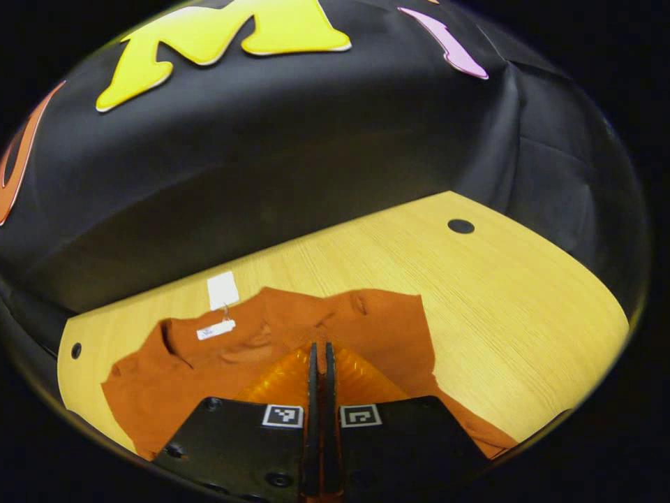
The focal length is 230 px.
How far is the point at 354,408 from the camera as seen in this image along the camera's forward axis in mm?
64

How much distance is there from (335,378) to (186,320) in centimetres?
25.5

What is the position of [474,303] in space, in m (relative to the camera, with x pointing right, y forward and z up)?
(0.178, 0.236, -0.073)

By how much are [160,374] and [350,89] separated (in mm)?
483

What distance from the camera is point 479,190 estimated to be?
1.636ft

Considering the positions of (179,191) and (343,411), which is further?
(179,191)

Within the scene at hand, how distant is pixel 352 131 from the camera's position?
0.276 meters

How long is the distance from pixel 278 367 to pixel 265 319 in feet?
0.497

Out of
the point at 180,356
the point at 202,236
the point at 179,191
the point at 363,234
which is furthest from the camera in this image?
the point at 363,234

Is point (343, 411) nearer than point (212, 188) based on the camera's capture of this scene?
Yes

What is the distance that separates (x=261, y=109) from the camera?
0.206 meters

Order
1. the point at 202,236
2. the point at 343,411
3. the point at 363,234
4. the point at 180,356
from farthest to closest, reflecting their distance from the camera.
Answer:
the point at 363,234 → the point at 202,236 → the point at 180,356 → the point at 343,411

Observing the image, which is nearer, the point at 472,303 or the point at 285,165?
the point at 472,303

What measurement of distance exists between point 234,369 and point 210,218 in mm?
231

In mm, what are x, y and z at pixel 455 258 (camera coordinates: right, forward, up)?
(187, 312, -12)

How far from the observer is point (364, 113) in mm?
260

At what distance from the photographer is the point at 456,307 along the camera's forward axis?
0.238m

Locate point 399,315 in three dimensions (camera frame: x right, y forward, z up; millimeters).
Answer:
(75, 239, -82)

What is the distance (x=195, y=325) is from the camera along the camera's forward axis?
0.238 meters

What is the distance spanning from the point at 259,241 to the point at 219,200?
0.354ft

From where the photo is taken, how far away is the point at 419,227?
1.280 feet

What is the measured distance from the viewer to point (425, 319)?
22.9 cm

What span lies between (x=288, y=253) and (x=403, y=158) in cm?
27.4
